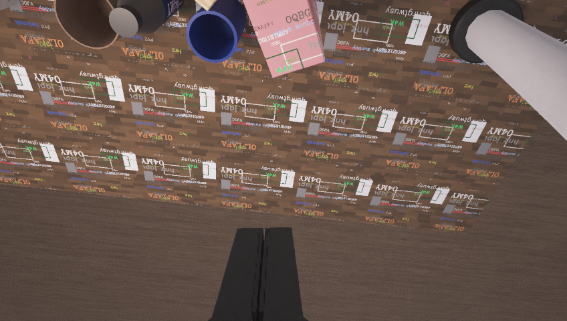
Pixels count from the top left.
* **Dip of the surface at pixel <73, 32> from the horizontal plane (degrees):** 89
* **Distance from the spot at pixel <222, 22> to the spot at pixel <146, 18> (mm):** 135
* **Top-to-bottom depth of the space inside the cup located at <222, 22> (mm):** 84
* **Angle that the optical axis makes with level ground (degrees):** 53
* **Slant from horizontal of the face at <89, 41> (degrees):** 90
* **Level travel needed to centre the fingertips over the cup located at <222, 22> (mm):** 95
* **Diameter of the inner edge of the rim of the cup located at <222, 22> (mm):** 55
